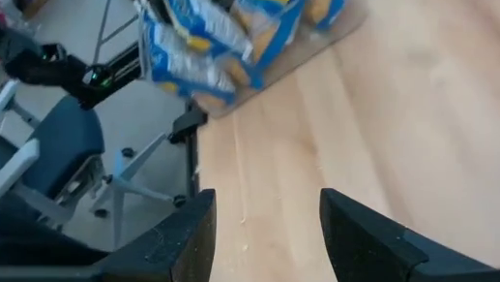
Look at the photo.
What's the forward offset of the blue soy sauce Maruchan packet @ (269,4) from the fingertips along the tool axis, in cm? About 29.1 cm.
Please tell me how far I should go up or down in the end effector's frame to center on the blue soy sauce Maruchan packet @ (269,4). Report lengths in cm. Up by 8.1 cm.
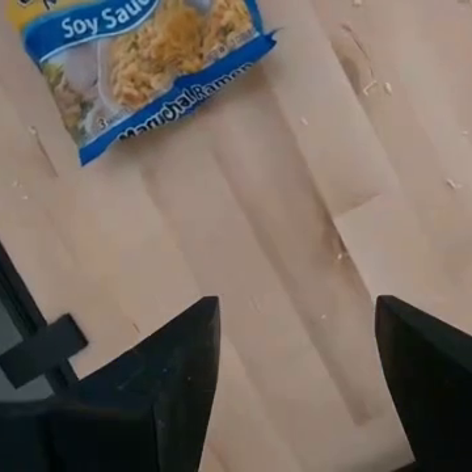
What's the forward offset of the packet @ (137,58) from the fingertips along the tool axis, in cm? About 15.8 cm.
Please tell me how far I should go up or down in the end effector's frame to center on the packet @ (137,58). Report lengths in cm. Up by 6.7 cm.
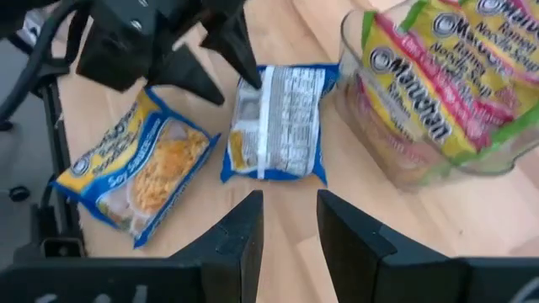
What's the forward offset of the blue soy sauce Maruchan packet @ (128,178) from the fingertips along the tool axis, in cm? About 13.8 cm.
